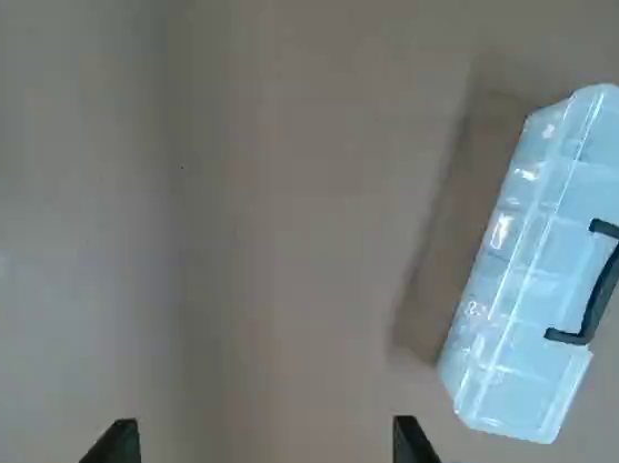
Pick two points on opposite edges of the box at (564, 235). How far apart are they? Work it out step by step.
Actual span ≈ 37.8 cm
Opposite edges: (492, 433), (618, 88)
Apparent span = sqrt((618 - 492)^2 + (433 - 88)^2) = 367 px
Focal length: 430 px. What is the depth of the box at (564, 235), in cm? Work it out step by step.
Depth = focal length * actual span / apparent span = 430 * 37.8 / 367 = 44.3 cm
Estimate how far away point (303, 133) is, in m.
0.509
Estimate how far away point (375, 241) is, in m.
0.536
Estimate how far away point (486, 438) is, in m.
0.594
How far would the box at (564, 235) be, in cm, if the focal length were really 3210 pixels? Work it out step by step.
Depth = focal length * actual span / apparent span = 3210 * 37.8 / 367 = 330.6 cm
